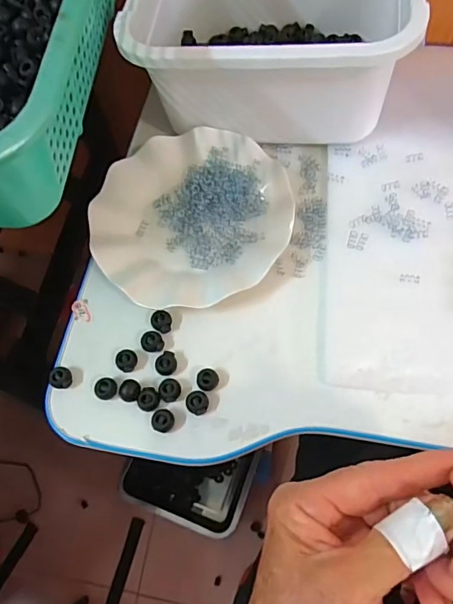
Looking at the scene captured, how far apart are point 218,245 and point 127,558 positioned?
76.7 centimetres

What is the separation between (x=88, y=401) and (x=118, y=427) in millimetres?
35

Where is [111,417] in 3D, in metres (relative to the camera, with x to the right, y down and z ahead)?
(-0.094, 0.094, 0.379)

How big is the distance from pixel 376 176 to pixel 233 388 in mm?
243

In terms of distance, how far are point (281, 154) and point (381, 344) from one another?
22.1cm

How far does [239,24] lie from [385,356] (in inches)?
15.70

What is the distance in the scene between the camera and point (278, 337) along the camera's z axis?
15.69 inches

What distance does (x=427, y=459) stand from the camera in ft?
0.746

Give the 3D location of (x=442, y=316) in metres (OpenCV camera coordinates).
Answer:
(0.176, 0.011, 0.381)

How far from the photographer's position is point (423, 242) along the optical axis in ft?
1.349

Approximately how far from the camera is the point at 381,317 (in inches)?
15.33

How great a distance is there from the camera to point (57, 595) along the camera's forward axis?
917mm

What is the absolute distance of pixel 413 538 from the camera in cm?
20.2

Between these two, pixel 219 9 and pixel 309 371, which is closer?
pixel 309 371

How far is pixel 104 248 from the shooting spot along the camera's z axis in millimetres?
428

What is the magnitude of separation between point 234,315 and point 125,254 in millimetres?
116

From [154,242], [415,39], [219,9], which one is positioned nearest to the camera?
[415,39]

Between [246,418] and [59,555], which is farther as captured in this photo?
[59,555]

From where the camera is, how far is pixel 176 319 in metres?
0.409

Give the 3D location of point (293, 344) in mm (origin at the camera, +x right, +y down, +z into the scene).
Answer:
(56, 36, 393)

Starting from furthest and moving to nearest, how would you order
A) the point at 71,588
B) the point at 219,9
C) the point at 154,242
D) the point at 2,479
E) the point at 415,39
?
1. the point at 2,479
2. the point at 71,588
3. the point at 219,9
4. the point at 154,242
5. the point at 415,39

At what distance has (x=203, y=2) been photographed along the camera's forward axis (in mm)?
505

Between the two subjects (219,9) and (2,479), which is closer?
(219,9)
